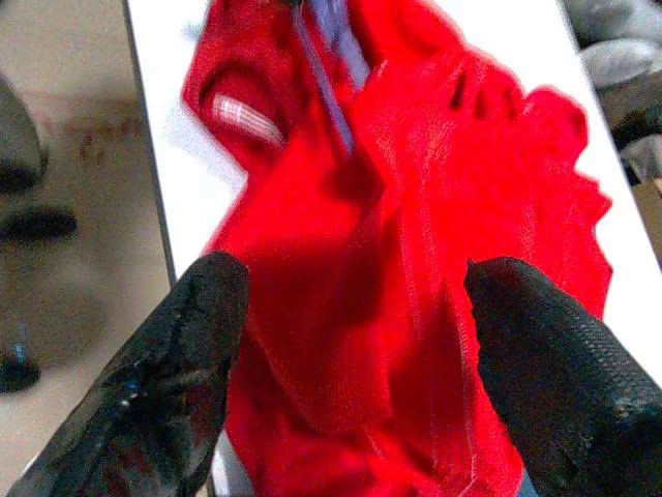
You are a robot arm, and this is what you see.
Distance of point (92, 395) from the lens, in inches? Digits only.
2.2

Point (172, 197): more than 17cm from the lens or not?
yes

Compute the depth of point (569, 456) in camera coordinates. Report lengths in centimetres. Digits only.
6.2

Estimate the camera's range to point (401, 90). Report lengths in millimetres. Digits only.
251

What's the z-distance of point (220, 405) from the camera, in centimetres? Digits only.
7.5

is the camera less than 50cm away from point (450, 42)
yes

